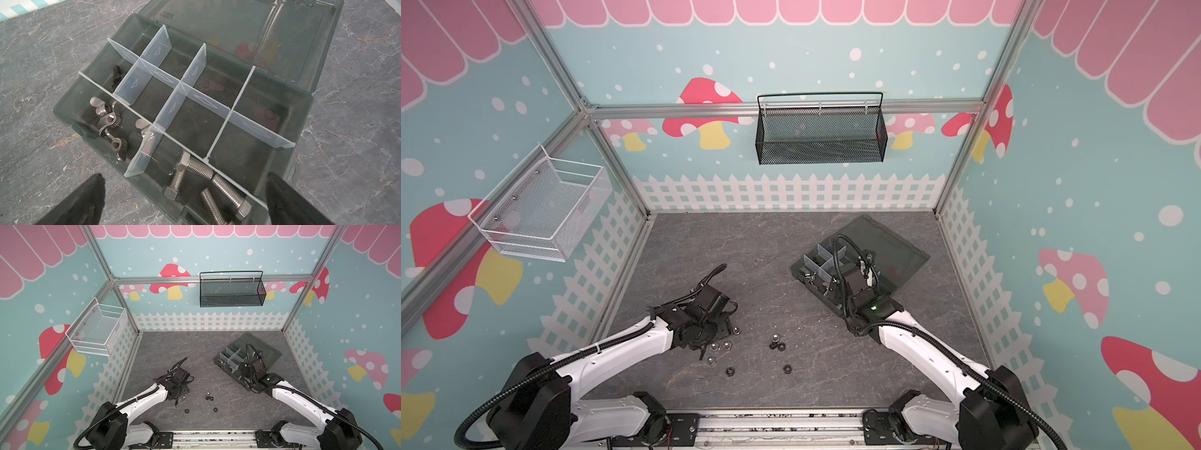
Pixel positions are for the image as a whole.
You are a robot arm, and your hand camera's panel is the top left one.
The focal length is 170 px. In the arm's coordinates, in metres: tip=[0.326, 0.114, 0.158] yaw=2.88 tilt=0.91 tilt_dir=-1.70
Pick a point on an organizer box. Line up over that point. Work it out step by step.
Organizer box: pixel (64, 112)
Where the gripper would land: (200, 178)
Gap right in the image ≈ -0.200 m
Gap up in the image ≈ 0.085 m
Image right, in the arm's axes = (cos(yaw), sin(yaw)) = (cos(2.88), sin(2.88)) = (-0.966, 0.259)
Image up, in the arm's axes = (-sin(yaw), cos(yaw)) = (-0.259, -0.966)
Move = gap right · image right + gap up · image up = -0.200 · (-0.966, 0.259) + 0.085 · (-0.259, -0.966) = (0.171, -0.134) m
New position = tip + move = (0.326, 0.114) + (0.171, -0.134) = (0.497, -0.020) m
Length of the move = √(0.171² + (-0.134)²) = 0.217 m
Lined up before the move (within 0.02 m)? 0.217 ≥ 0.02, so no
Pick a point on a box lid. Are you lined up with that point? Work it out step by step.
Box lid: pixel (247, 25)
Where the gripper would land: (200, 178)
Gap right in the image ≈ 0.096 m
Gap up in the image ≈ 0.234 m
Image right, in the arm's axes = (cos(yaw), sin(yaw)) = (cos(2.88), sin(2.88)) = (-0.966, 0.259)
Image up, in the arm's axes = (-sin(yaw), cos(yaw)) = (-0.259, -0.966)
Move = gap right · image right + gap up · image up = 0.096 · (-0.966, 0.259) + 0.234 · (-0.259, -0.966) = (-0.153, -0.201) m
New position = tip + move = (0.326, 0.114) + (-0.153, -0.201) = (0.173, -0.087) m
Length of the move = √((-0.153)² + (-0.201)²) = 0.253 m
Lined up (within 0.02 m)? 0.253 ≥ 0.02, so no
